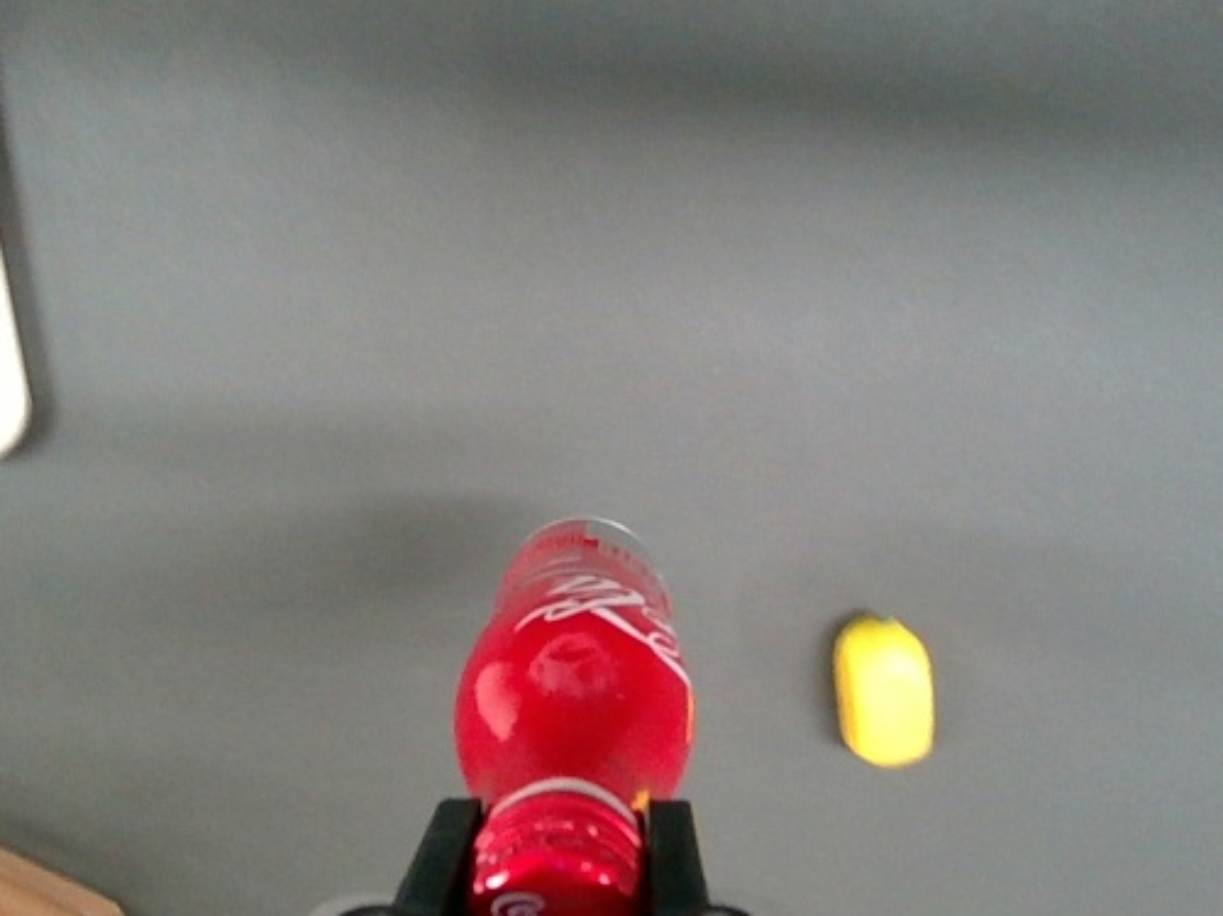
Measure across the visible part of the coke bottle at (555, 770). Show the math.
Physical size: about 4.1 cm
Opposite edges: (462, 770), (682, 770)
Size in the image = 682 - 462 = 220 px
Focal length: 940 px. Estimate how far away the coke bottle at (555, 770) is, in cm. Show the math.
Distance = focal length * physical size / size in the image = 940 * 4.1 / 220 = 17.5 cm
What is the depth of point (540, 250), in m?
0.461
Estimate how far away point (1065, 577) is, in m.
0.509
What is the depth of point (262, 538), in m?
0.504
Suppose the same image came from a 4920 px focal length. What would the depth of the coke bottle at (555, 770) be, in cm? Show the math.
Distance = focal length * physical size / size in the image = 4920 * 4.1 / 220 = 91.7 cm
